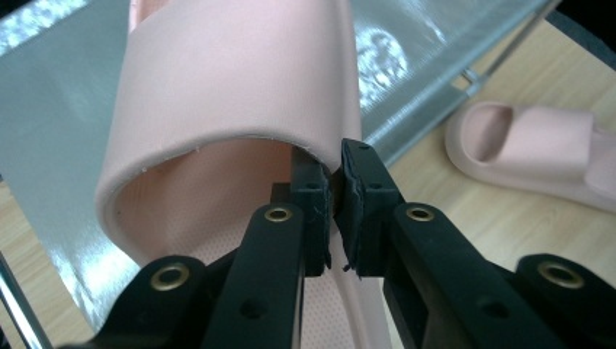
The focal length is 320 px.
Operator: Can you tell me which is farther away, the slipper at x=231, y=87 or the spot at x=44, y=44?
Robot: spot at x=44, y=44
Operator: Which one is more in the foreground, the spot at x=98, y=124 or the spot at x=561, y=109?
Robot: spot at x=98, y=124
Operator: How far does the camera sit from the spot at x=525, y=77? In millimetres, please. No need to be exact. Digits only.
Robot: 426
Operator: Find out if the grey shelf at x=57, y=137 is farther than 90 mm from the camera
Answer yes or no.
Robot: yes
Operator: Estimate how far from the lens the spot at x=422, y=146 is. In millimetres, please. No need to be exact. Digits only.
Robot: 403
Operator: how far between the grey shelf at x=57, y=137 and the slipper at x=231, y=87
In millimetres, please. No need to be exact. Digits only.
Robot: 197
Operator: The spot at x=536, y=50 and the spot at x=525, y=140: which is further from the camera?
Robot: spot at x=536, y=50
